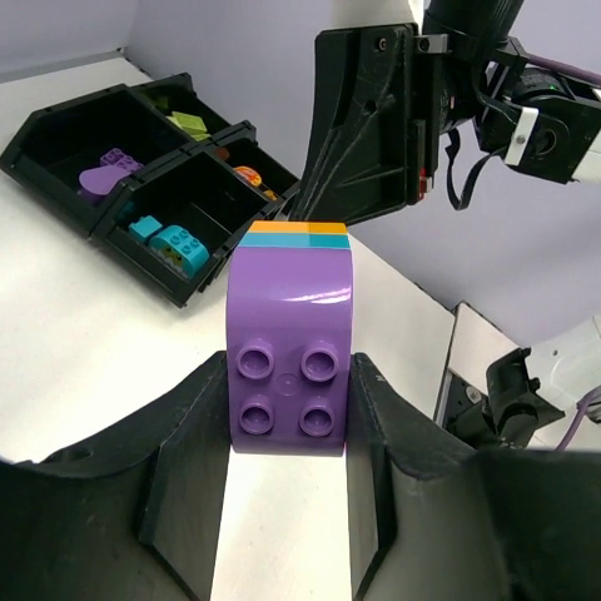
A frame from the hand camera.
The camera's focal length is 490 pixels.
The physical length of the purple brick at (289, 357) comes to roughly 6.5 centimeters.
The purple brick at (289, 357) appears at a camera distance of 12.1 centimeters.
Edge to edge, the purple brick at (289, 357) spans 3.0 centimeters.
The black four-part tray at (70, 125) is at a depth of 54.0 centimeters.
